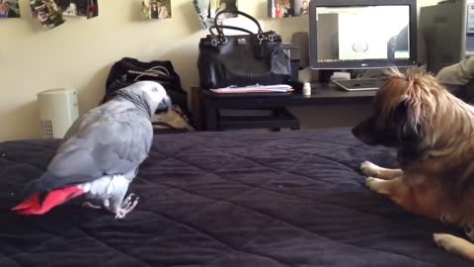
I want to know how far the keyboard at [359, 84] is from the camera. (in metres) Round it.
~2.9 meters
Across, is the black handbag at [242, 57] bigger than 0.56 meters? Answer yes or no.
no
How much is the width of the white air purifier at [57, 112]? (in metres) Round it.
~0.2 meters
What is the longest measurement of the white paper on desk at [255, 89]? (in metres) Round it.
~0.3 meters
How far is it from the monitor stand at [330, 73] over to the white air purifier at [57, 112]? (in metres) Round it.
~1.1 meters
